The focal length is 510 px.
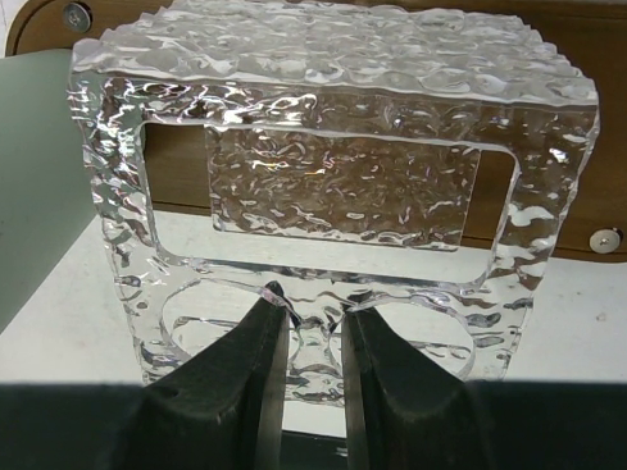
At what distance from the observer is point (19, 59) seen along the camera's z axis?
17.0 centimetres

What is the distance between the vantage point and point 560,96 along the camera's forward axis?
0.092 metres

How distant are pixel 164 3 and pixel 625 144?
0.553ft

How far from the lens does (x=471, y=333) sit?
12.7cm

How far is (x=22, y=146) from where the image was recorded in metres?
0.141

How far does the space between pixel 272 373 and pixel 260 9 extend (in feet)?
0.326

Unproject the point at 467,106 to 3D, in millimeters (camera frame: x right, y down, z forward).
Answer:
(28, -24, 92)

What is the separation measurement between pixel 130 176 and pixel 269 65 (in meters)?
0.039

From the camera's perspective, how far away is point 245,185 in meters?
0.124

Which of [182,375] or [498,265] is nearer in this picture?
[182,375]

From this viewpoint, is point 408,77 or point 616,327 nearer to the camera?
point 408,77

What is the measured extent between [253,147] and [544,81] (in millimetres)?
64

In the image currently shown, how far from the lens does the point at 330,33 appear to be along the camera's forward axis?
120 mm

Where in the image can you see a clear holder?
[340, 95]

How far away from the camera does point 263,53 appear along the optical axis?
4.21 inches

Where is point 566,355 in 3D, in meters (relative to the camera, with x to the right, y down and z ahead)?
(0.134, 0.064, 0.262)

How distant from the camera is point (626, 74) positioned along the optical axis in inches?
6.25

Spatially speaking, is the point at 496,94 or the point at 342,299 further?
the point at 342,299
